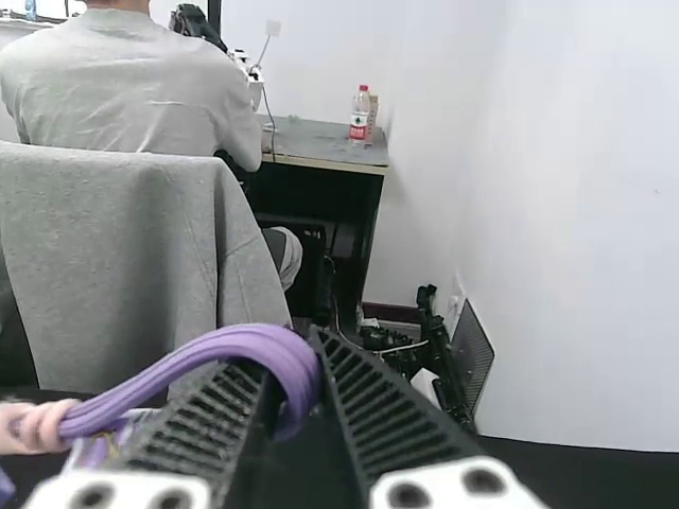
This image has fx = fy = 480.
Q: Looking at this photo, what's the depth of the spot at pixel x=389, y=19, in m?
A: Estimated at 1.71 m.
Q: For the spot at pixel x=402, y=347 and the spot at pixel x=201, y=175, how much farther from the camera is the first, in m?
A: 1.13 m farther.
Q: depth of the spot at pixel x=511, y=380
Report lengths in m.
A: 1.11 m.
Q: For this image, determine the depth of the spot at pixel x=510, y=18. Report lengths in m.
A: About 1.39 m from the camera.
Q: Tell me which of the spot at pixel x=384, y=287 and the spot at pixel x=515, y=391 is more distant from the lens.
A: The spot at pixel x=384, y=287 is the more distant one.
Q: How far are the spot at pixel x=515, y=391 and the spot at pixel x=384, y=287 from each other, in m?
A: About 0.91 m apart.
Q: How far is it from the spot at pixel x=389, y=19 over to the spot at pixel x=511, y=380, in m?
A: Somewhere around 1.29 m.
